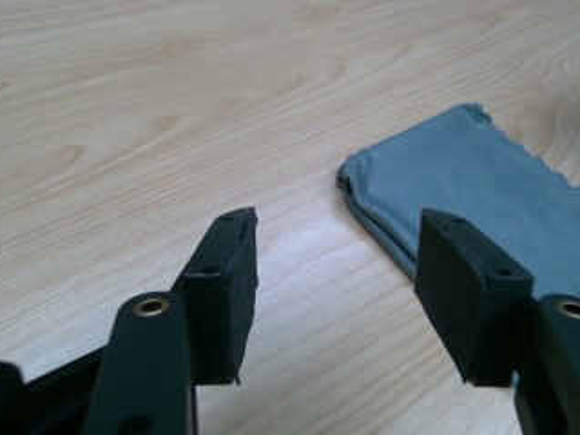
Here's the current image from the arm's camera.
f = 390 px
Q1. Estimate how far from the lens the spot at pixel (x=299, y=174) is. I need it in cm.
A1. 20.1

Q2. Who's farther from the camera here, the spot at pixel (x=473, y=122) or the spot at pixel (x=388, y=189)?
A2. spot at pixel (x=473, y=122)

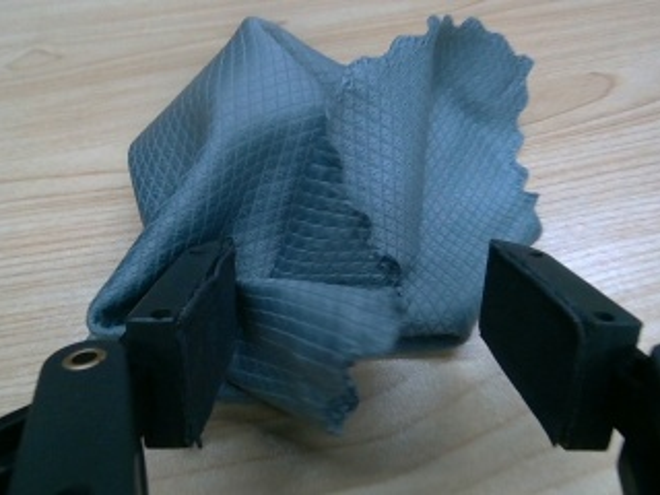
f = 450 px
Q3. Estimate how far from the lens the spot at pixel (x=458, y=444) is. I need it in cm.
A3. 10.9

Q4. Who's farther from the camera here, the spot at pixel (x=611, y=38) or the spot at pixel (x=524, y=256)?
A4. spot at pixel (x=611, y=38)

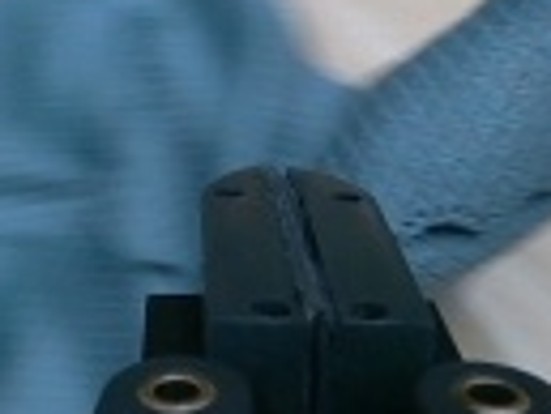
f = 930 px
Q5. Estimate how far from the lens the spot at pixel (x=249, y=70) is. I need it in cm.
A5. 19.7

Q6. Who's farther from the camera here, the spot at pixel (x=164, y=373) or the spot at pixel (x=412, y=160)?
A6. spot at pixel (x=412, y=160)

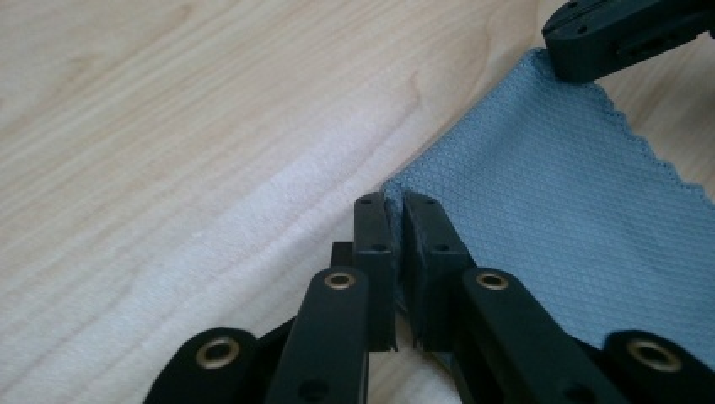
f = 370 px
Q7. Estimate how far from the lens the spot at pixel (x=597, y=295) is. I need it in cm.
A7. 10.9

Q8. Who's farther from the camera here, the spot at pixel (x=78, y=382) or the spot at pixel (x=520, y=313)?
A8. spot at pixel (x=78, y=382)

